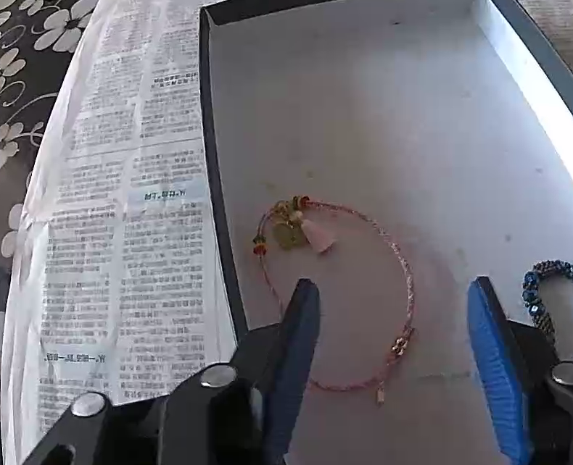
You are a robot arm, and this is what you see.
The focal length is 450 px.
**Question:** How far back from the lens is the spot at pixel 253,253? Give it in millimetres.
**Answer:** Approximately 193 millimetres.

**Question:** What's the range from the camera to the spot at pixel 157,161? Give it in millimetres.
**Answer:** I'd say 230 millimetres.

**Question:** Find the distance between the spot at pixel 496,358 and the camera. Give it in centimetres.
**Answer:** About 8.2 centimetres from the camera.

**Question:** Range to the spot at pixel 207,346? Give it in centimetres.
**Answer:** About 18.6 centimetres.

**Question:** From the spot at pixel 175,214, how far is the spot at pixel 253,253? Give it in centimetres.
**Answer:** That's roughly 4.9 centimetres.

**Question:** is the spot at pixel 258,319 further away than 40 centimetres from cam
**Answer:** Nope

